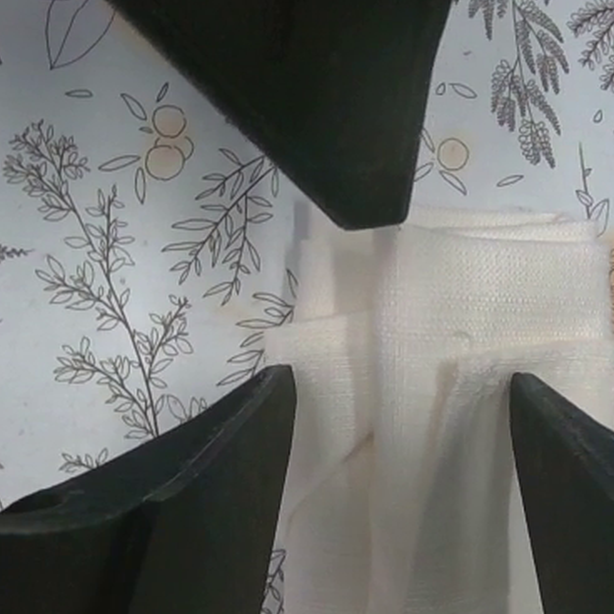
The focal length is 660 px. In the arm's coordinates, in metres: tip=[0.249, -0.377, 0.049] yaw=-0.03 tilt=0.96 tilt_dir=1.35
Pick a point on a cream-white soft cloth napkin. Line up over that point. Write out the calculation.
Cream-white soft cloth napkin: at (412, 603)
Going straight down, the gripper lands at: (399, 387)
Gap right in the image ≈ 0.002 m
Gap up in the image ≈ -0.047 m
Image right, in the arm's axes = (cos(yaw), sin(yaw)) = (cos(-0.03), sin(-0.03)) = (1.000, -0.030)
Image up, in the arm's axes = (-sin(yaw), cos(yaw)) = (0.030, 1.000)
Move = gap right × image right + gap up × image up = 0.002 × (1.000, -0.030) + (-0.047) × (0.030, 1.000) = (0.001, -0.047) m
Target = tip + move = (0.249, -0.377) + (0.001, -0.047) = (0.250, -0.424) m
Length of the move = √(0.001² + (-0.047)²) = 0.047 m
Lined up already (within 0.02 m)? 0.047 ≥ 0.02, so no
